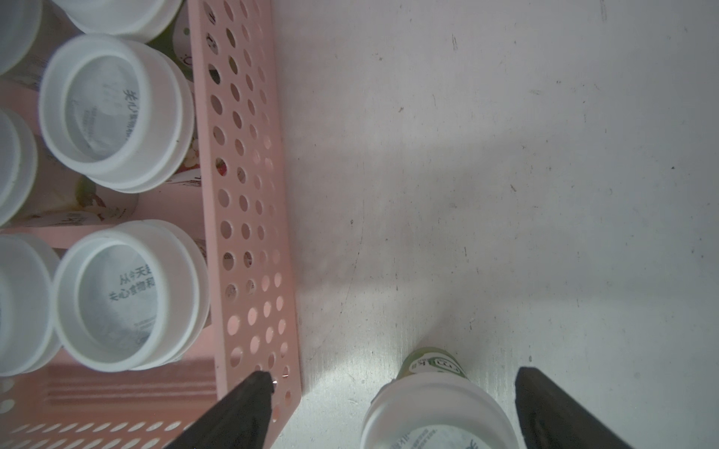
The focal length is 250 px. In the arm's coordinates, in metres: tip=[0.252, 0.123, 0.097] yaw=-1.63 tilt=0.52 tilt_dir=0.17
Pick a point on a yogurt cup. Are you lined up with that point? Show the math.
Yogurt cup: pixel (430, 410)
Going straight down, the gripper lands at: (398, 316)
Error right in the image: about 0.016 m
Error up in the image: about -0.012 m
Image right, in the arm's axes = (cos(yaw), sin(yaw)) = (cos(-1.63), sin(-1.63)) = (-0.059, -0.998)
Image up, in the arm's axes = (-sin(yaw), cos(yaw)) = (0.998, -0.059)
Move = error right * image right + error up * image up = 0.016 * (-0.059, -0.998) + (-0.012) * (0.998, -0.059) = (-0.013, -0.015) m
Target = tip + move = (0.252, 0.123) + (-0.013, -0.015) = (0.239, 0.108) m
Length of the move = sqrt((-0.013)^2 + (-0.015)^2) = 0.01985 m
Lined up (within 0.02 m)? 0.01985 < 0.02, so yes
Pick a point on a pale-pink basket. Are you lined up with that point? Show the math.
Pale-pink basket: pixel (78, 407)
Going straight down, the gripper lands at: (398, 316)
Error right in the image: about -0.263 m
Error up in the image: about -0.077 m
Image right, in the arm's axes = (cos(yaw), sin(yaw)) = (cos(-1.63), sin(-1.63)) = (-0.059, -0.998)
Image up, in the arm's axes = (-sin(yaw), cos(yaw)) = (0.998, -0.059)
Move = error right * image right + error up * image up = -0.263 * (-0.059, -0.998) + (-0.077) * (0.998, -0.059) = (-0.061, 0.267) m
Target = tip + move = (0.252, 0.123) + (-0.061, 0.267) = (0.191, 0.390) m
Length of the move = sqrt((-0.061)^2 + 0.267^2) = 0.274 m
Lined up (within 0.02 m)? 0.274 >= 0.02, so no
